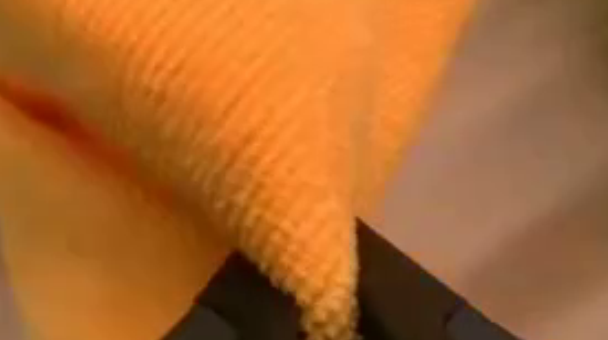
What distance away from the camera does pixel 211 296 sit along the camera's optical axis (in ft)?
0.25

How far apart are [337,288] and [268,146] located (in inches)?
0.72

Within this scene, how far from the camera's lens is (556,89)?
29.7cm

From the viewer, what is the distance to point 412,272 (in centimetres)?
8.5

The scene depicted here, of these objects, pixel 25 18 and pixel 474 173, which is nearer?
pixel 25 18

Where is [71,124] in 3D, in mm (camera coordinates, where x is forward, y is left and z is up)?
(102, 34, 7)

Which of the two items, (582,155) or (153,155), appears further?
(582,155)

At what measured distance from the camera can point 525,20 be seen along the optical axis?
29.2 centimetres

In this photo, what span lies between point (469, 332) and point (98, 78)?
0.176ft

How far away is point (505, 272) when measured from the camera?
28.8 cm

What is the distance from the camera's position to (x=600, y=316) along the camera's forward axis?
302 mm

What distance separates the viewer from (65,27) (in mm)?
90

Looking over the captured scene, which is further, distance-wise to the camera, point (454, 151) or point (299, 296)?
point (454, 151)

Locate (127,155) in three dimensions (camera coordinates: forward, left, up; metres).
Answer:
(0.096, 0.024, 0.002)

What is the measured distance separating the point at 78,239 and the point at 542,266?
22.5 centimetres

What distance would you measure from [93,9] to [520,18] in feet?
0.77

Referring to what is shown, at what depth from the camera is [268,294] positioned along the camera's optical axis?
78 mm
